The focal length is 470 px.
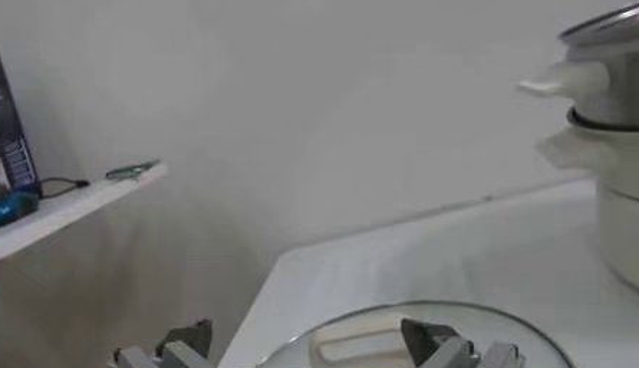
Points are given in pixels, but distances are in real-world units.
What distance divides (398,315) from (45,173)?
0.721 meters

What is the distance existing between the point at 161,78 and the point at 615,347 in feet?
2.297

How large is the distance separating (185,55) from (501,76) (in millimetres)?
477

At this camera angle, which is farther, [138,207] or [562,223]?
[138,207]

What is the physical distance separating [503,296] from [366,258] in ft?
0.717

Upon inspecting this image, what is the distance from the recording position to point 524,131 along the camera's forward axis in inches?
27.63

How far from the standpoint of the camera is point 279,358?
46.5 cm

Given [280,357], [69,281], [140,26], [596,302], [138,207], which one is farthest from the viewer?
[69,281]

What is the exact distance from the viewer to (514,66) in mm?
683

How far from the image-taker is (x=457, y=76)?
0.699 m

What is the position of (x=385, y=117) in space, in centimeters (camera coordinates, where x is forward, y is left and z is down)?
(72.9, -9.7, -9.9)

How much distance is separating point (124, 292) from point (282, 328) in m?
0.500

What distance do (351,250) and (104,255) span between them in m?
0.498

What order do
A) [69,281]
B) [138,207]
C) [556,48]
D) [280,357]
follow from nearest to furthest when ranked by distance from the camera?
[280,357]
[556,48]
[138,207]
[69,281]

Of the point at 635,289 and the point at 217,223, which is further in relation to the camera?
the point at 217,223

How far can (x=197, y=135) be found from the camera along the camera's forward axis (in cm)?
78.7

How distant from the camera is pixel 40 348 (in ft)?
3.144

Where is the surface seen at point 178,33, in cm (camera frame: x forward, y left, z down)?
(75.0, 22.5, -23.8)

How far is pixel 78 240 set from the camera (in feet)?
2.879

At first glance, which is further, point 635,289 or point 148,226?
point 148,226

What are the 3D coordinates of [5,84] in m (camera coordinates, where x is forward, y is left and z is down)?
(0.718, 0.499, -0.159)

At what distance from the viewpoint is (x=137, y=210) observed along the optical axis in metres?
0.841

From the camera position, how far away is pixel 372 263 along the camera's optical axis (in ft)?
2.067
